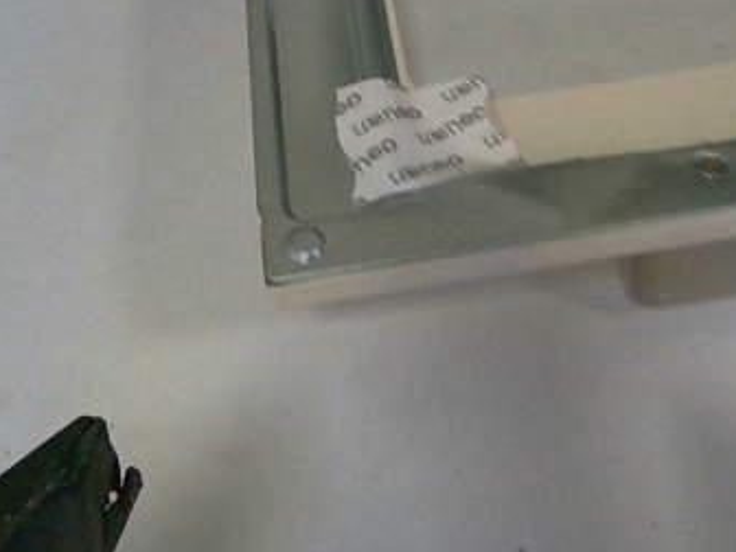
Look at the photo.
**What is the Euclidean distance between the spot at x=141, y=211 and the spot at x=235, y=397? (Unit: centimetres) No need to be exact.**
6

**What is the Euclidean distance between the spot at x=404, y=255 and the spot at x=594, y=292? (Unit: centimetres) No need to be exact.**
6

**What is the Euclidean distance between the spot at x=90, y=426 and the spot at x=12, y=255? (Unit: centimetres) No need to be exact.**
14

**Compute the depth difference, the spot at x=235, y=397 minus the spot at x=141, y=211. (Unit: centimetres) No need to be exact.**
-3

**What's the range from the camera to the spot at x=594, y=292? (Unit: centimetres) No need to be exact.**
19

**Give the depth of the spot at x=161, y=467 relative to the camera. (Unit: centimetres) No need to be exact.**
18

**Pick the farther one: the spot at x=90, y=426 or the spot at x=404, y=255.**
spot at x=404, y=255

